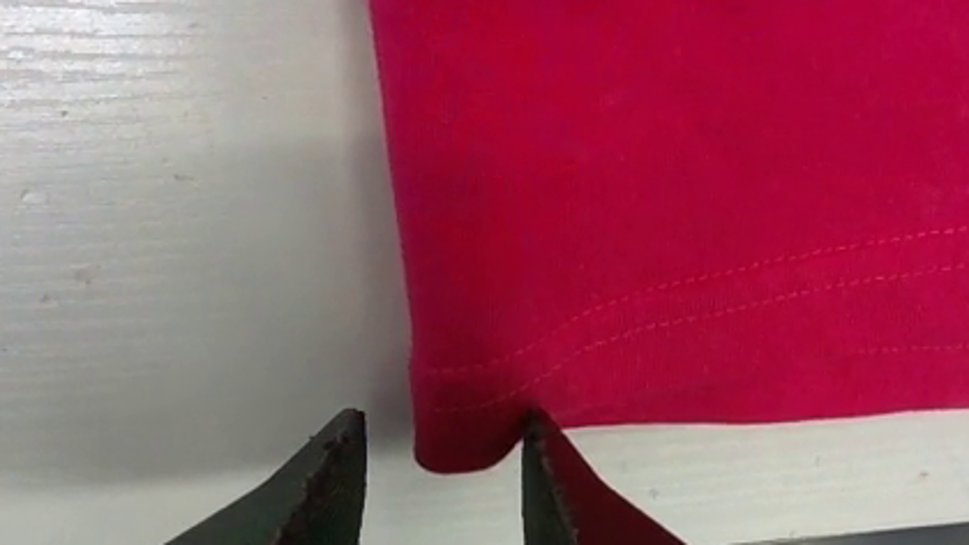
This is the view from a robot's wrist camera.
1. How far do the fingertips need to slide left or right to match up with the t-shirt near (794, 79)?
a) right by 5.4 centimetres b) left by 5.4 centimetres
a
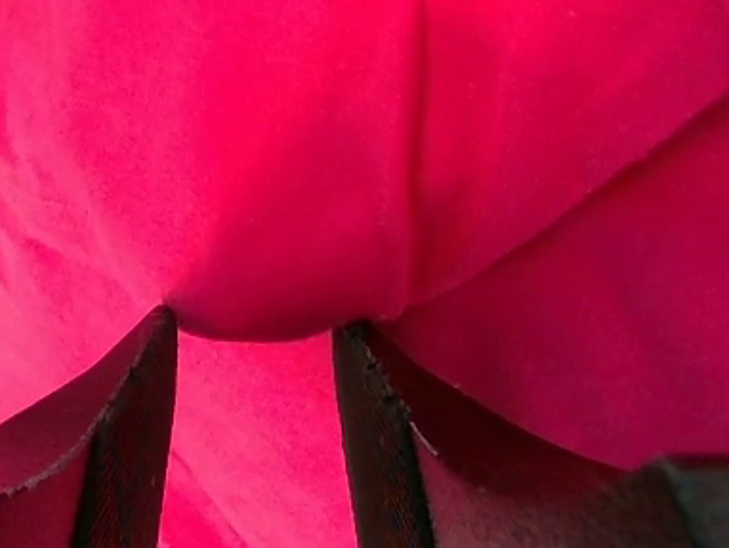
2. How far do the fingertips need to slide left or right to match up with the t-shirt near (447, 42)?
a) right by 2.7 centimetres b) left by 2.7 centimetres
a
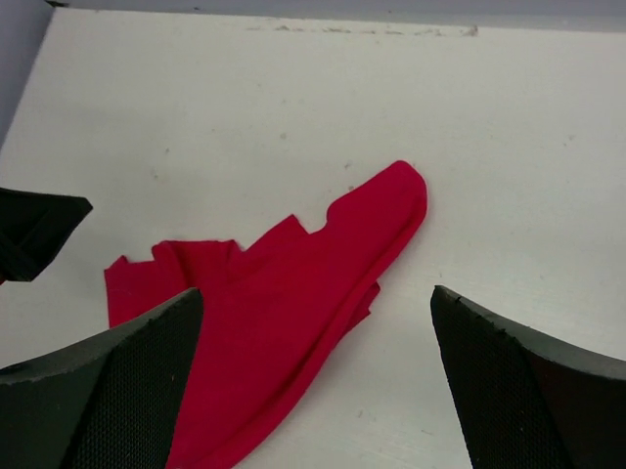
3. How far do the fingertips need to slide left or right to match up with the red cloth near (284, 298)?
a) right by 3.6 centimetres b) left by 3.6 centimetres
b
